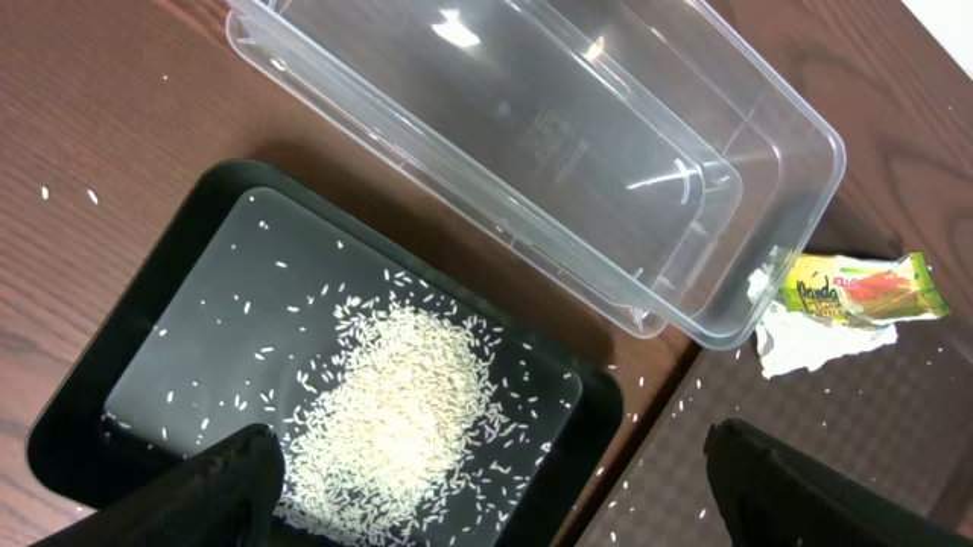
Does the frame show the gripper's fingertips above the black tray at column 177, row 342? no
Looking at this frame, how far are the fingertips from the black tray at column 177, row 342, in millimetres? 247 millimetres
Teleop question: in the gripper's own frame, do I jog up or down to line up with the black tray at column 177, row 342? down
